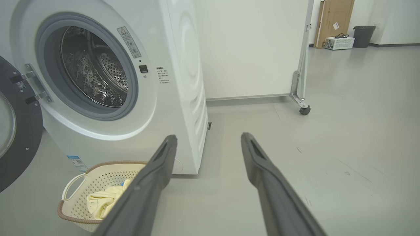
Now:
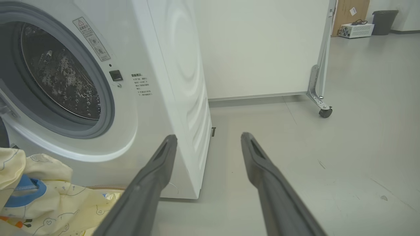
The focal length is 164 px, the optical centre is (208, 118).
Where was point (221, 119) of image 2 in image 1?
[217, 116]
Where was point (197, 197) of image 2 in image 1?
[196, 173]
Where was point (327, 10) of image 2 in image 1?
[304, 25]
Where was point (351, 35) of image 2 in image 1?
[334, 47]
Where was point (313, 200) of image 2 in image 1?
[290, 175]
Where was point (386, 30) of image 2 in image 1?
[365, 43]
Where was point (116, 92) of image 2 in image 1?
[142, 81]
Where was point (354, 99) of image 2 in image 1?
[330, 101]
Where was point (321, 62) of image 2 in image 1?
[301, 68]
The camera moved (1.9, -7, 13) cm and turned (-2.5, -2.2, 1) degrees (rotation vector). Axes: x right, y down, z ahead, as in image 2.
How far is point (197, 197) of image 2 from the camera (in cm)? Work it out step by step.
Same point in image 1: (196, 173)
Lens distortion: small
Without the rotation = (196, 173) rotated by (2.5, 2.2, -1) degrees = (203, 165)
Disparity in y = 165 - 197 = -32 px
Pixels from centre = 165 - 118 = 47 px
Depth = (focal length · move down - pixels from centre · move ahead) / disparity = (164 · (-7) - 47 · 13) / (-32) = (-1148 - 611) / (-32) = -1759 / (-32) = 55.0 cm
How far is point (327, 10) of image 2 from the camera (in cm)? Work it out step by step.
Same point in image 1: (304, 25)
Lens distortion: too large to triangulate
Depth ≈ 73.6 cm
